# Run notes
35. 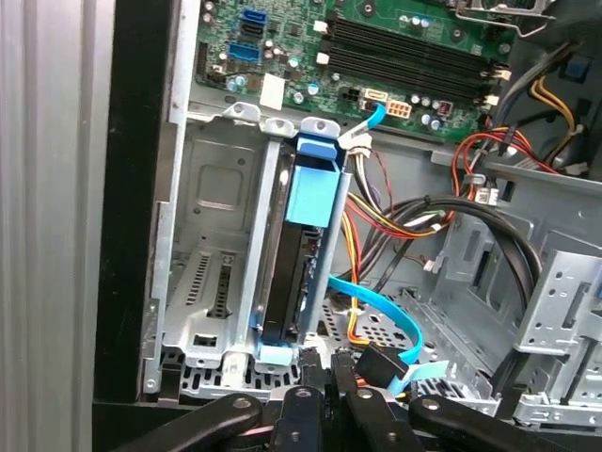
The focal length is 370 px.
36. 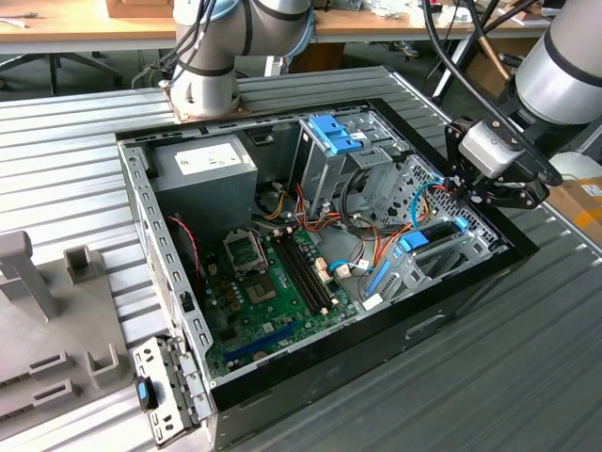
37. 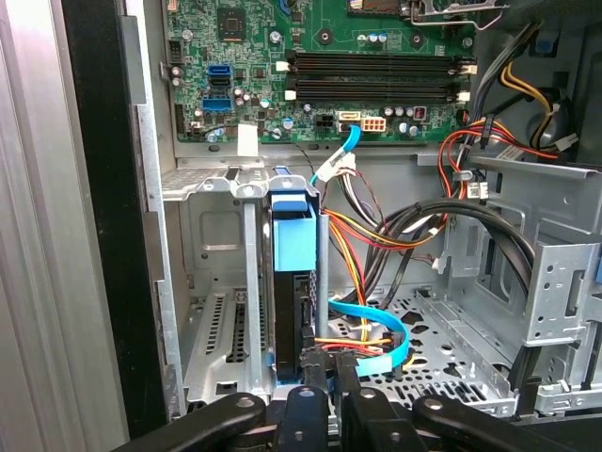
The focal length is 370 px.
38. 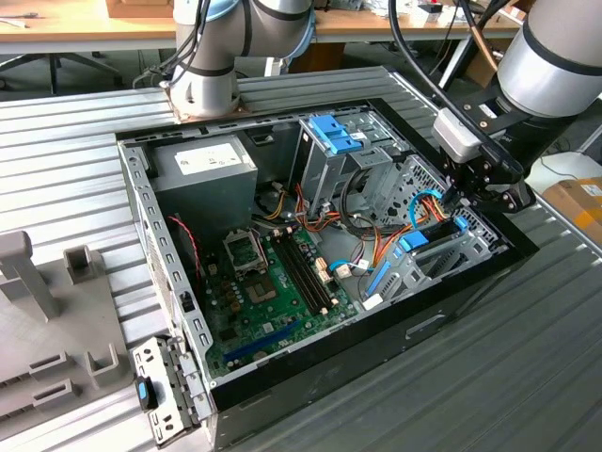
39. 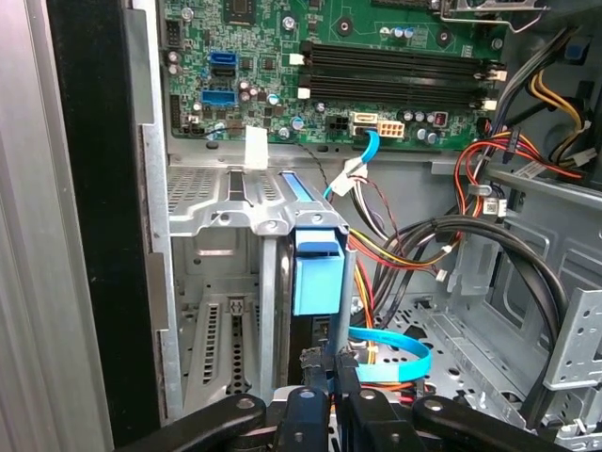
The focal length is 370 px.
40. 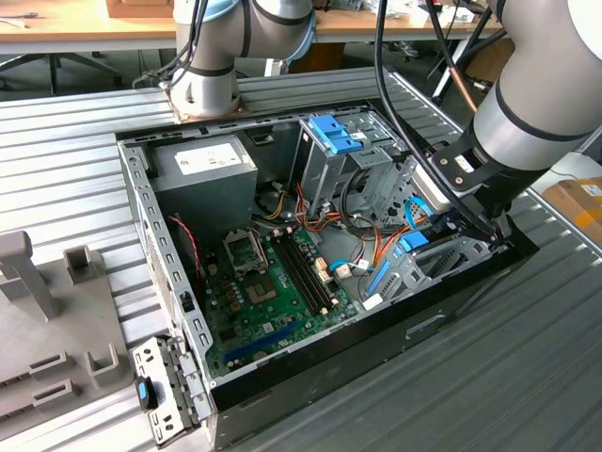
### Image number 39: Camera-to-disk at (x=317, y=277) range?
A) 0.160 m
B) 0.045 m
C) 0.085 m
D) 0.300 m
A) 0.160 m

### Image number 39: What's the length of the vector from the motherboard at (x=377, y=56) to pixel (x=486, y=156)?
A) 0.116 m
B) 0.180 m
A) 0.116 m

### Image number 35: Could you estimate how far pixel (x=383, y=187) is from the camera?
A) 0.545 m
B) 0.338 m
B) 0.338 m

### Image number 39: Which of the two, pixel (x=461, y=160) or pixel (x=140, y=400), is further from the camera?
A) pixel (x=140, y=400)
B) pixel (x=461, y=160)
B) pixel (x=461, y=160)

